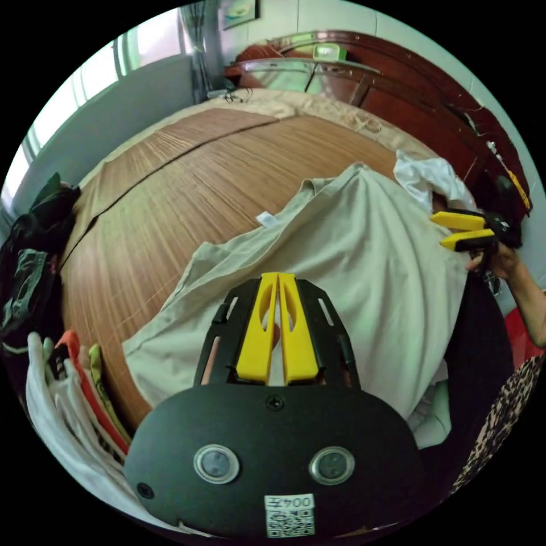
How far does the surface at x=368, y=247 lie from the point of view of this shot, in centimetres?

~24.3 centimetres

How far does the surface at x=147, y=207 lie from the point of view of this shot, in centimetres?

~29.7 centimetres

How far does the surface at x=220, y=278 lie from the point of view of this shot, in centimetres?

~21.3 centimetres

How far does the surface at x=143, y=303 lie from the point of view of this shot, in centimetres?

~21.6 centimetres

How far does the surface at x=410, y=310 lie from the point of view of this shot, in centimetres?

~20.3 centimetres

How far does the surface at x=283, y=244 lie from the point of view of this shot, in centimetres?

~24.3 centimetres

